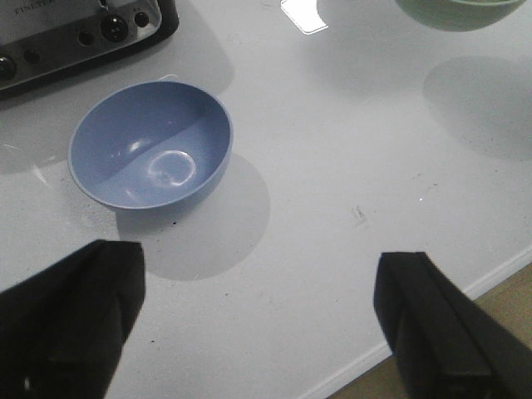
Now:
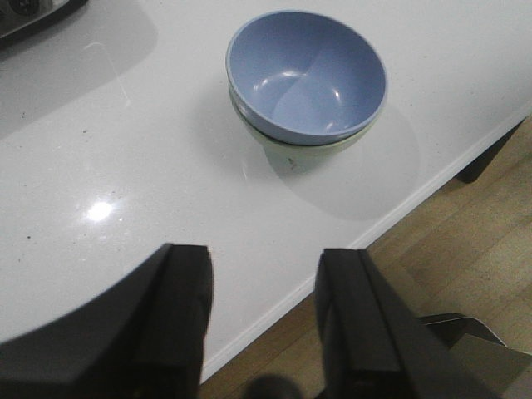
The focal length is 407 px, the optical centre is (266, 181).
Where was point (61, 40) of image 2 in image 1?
[141, 68]
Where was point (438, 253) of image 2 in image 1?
hidden
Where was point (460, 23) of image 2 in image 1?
out of view
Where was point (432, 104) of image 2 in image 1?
[517, 173]
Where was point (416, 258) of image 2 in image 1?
hidden
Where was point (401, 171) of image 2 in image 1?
[481, 241]
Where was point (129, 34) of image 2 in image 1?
[205, 70]
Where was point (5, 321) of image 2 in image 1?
hidden
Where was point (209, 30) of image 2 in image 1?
[284, 73]
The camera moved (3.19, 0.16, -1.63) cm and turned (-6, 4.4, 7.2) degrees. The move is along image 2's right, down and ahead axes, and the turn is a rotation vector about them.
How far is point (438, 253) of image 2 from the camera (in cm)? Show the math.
Match in image 1: hidden, so can't triangulate
Depth ≈ 113.8 cm
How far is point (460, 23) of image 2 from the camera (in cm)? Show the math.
Match in image 1: out of view, so can't triangulate
Depth ≈ 45.4 cm
